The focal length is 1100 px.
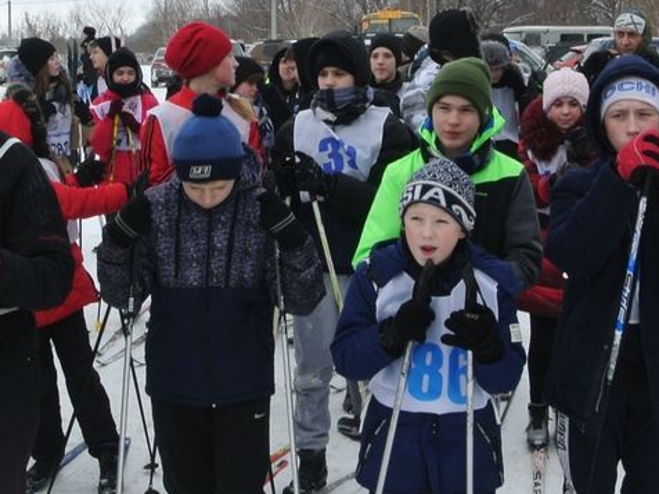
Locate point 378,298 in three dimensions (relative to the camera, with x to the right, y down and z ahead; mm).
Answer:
(155, 166, 3571)

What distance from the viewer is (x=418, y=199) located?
11.3ft

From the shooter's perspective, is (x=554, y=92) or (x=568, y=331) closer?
(x=568, y=331)

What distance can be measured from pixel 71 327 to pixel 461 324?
260 cm

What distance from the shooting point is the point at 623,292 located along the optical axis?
11.8 ft

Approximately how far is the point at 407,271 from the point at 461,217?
264 millimetres

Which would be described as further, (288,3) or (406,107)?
(288,3)

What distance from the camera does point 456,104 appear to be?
4182mm

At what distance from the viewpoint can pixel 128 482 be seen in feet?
18.7

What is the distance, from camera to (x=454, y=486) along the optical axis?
3459mm

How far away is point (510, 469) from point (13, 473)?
3091 mm

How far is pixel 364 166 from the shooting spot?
5.46 m

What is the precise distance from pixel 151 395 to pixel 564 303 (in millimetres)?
1455

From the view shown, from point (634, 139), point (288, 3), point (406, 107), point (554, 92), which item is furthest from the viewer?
point (288, 3)

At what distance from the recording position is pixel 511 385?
3.51 metres

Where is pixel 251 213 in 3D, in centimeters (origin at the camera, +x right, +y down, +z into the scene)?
(-27, -12, 380)

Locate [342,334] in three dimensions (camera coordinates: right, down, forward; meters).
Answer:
(0.04, 0.28, 3.55)

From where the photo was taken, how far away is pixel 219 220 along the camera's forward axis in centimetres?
377

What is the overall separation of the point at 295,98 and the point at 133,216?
6.18 m

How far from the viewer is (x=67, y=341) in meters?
5.27

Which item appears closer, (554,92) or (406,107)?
(554,92)

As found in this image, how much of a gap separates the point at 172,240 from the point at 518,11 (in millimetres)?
59777

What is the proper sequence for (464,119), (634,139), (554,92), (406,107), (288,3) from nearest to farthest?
1. (634,139)
2. (464,119)
3. (554,92)
4. (406,107)
5. (288,3)
